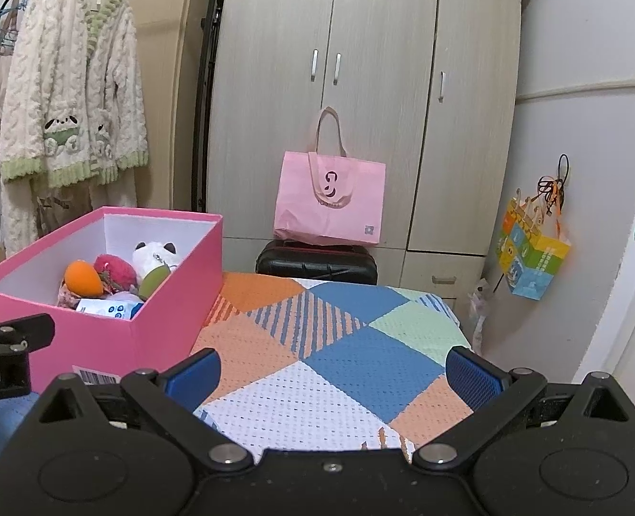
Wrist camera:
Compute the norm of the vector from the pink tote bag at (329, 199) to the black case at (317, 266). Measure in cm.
20 cm

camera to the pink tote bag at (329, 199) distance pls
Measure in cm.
105 cm

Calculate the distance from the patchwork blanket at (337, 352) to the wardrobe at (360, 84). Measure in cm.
93 cm

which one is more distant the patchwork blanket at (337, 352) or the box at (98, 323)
The patchwork blanket

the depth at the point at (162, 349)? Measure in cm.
27 cm

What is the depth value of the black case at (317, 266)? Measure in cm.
102 cm

